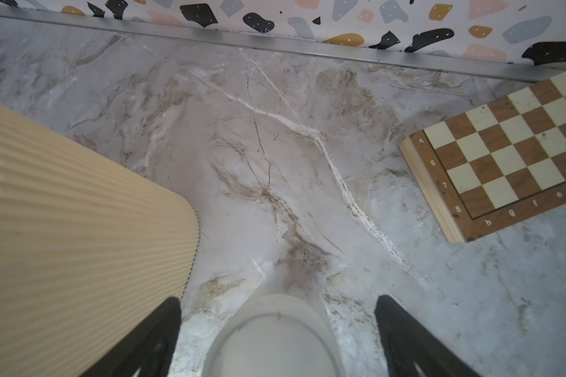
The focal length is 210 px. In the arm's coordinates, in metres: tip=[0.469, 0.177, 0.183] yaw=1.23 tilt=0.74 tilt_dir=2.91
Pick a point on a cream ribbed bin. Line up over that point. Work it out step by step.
Cream ribbed bin: pixel (89, 236)
Spot straight below the gripper: (280, 307)
Gap right in the image ≈ -0.108 m
Gap up in the image ≈ 0.029 m
Image right, in the arm's axes = (cos(yaw), sin(yaw)) = (cos(1.23), sin(1.23)) = (0.334, 0.942)
Image up, in the arm's axes = (-sin(yaw), cos(yaw)) = (-0.942, 0.334)
Move = gap right · image right + gap up · image up = -0.108 · (0.334, 0.942) + 0.029 · (-0.942, 0.334) = (-0.063, -0.092) m
Goal = tip + move = (0.469, 0.177) + (-0.063, -0.092) = (0.406, 0.085) m
Length of the move = √((-0.063)² + (-0.092)²) = 0.112 m
Lined up already (within 0.02 m)? 0.112 ≥ 0.02, so no
